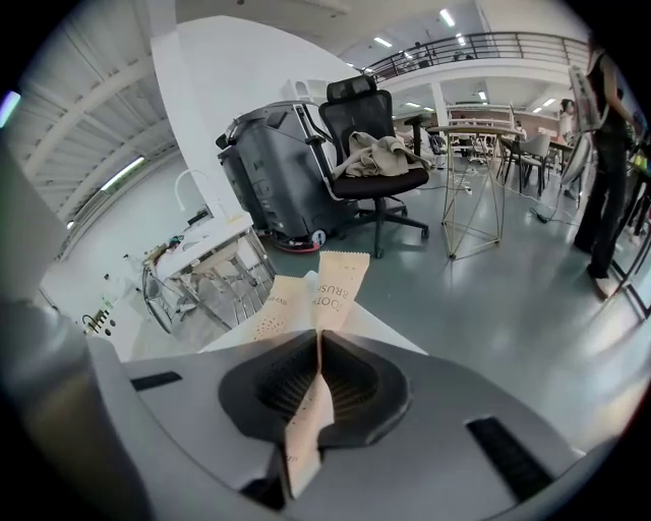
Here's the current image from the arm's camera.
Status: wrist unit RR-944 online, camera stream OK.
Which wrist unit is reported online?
The wrist unit reported online is RR-944.
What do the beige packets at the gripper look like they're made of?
They look like they're made of paper.
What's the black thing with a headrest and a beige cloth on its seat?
It's an office chair.
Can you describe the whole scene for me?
It's a bright indoor space with white walls, a shiny grey-green floor and a railed upper level. A gripper is at the bottom of the view with beige printed packets at its jaws. Behind it are a bulky grey machine, chairs, tables and a person standing on the right.
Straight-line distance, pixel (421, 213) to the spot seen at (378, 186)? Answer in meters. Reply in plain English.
Around 0.774 meters.
